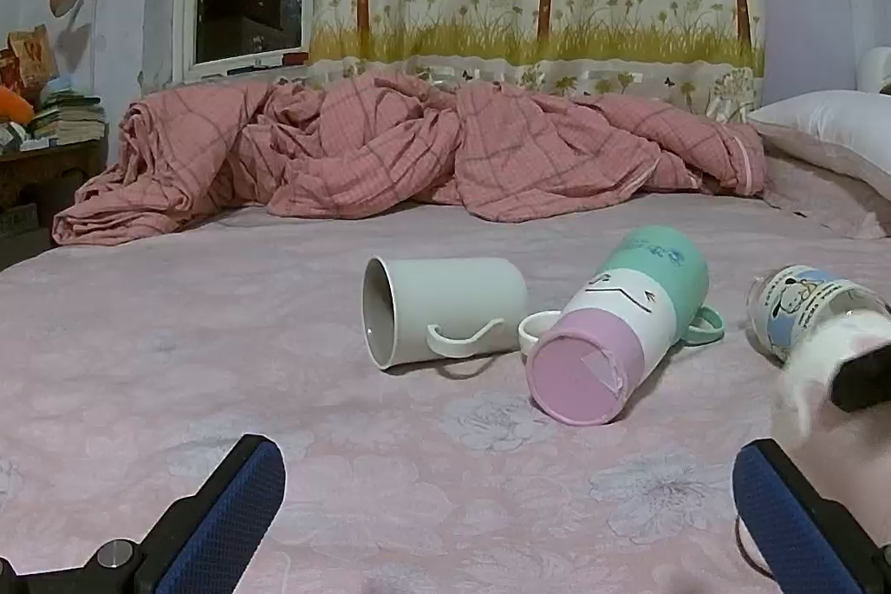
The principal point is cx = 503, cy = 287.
Please provide the camera-relative position of the white mug as an (x, y, z) triple in centimeters, using the convention x right, y down, z forward. [-4.2, 2.0, 36.7]
